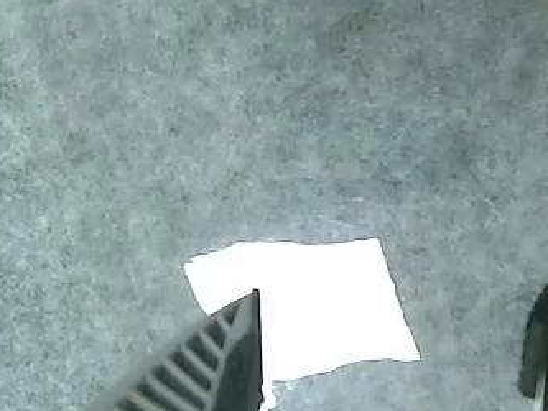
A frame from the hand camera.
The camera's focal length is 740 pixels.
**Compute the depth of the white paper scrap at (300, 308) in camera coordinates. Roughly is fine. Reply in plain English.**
Approximately 7 inches.

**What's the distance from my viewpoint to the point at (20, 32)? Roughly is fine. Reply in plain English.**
It's roughly 7 inches from the lens.

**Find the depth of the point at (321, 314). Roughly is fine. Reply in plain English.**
Depth: 7 inches.

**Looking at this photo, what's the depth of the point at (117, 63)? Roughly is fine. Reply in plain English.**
About 7 inches from the camera.

